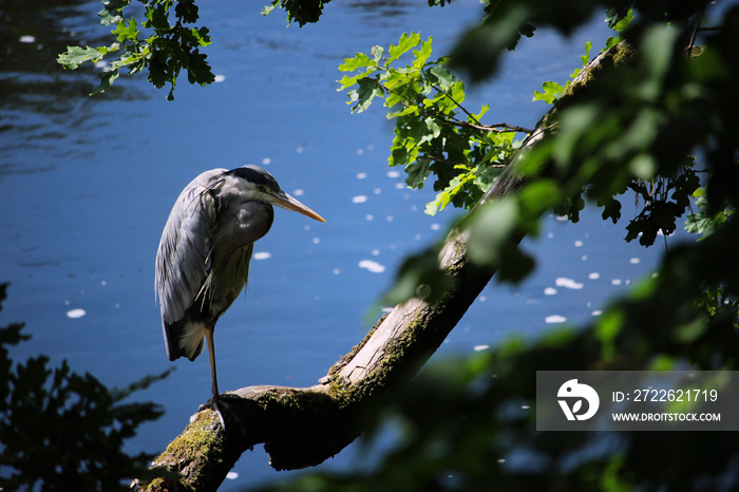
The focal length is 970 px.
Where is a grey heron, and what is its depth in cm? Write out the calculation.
Position in the image: (211, 254)
Edge pixels: (169, 358), (247, 166)
Apparent size = √((247 − 169)² + (358 − 166)²) = 207 px
True size ≈ 55.0 cm
Distance from the camera = focal length × true size / apparent size = 970 × 55.0 / 207 = 257.7 cm
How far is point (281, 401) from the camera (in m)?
2.207
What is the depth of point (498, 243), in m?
1.182
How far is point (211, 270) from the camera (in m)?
2.565
